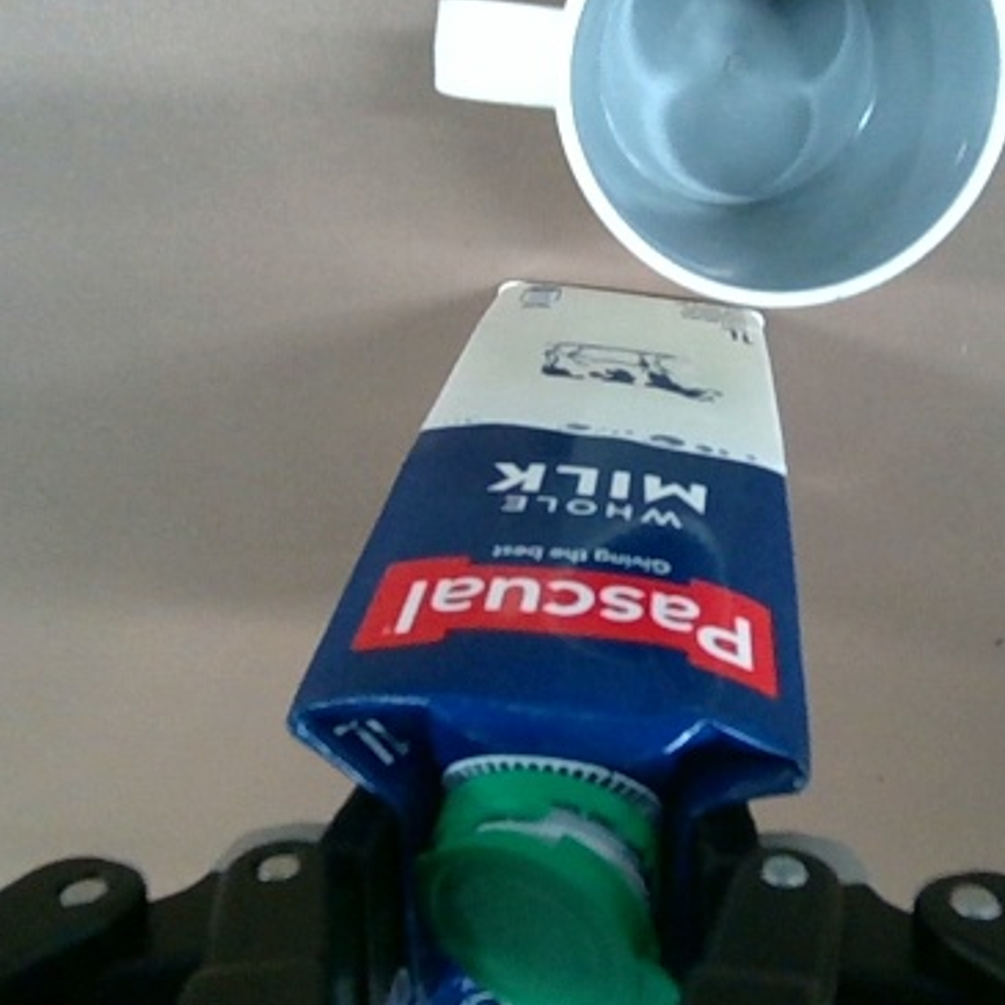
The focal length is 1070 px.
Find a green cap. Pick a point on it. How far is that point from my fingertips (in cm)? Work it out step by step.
Where the fingertips would meet: pixel (558, 822), depth ~ 16.4 cm
Green cap: pixel (535, 874), depth ~ 12.5 cm
Ahead = object depth - fingertip depth = 12.5 - 16.4 = -3.9 cm
Right of the fingertips ~ 0.0 cm
Down from the fingertips ~ -0.9 cm
Distance = sqrt(ahead**2 + right**2 + down**2) = sqrt((-3.9)**2 + 0.0**2 + (-0.9)**2) = 4.0 cm
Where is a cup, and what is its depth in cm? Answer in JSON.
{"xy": [772, 64], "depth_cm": 27.9}
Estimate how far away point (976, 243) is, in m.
0.295
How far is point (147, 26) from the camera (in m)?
0.276
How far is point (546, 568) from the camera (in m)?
0.153
